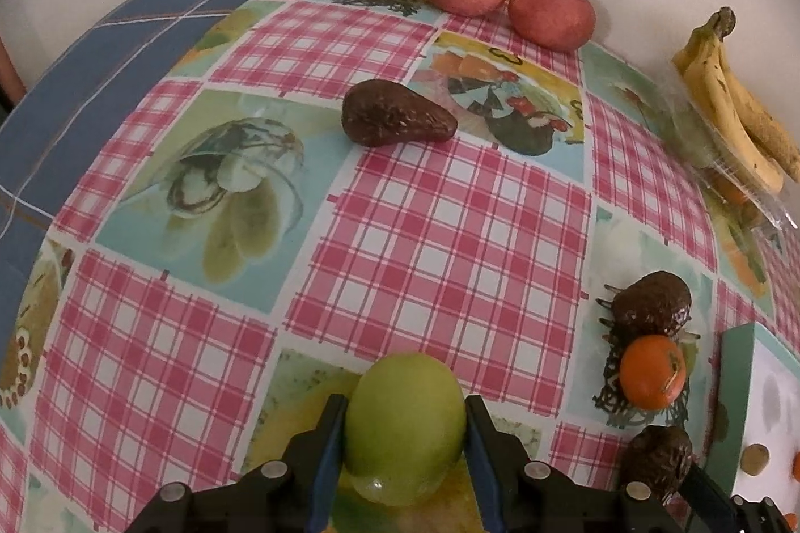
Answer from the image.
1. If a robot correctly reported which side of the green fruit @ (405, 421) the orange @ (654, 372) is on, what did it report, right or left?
right
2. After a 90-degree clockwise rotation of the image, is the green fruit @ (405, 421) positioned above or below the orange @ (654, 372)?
above
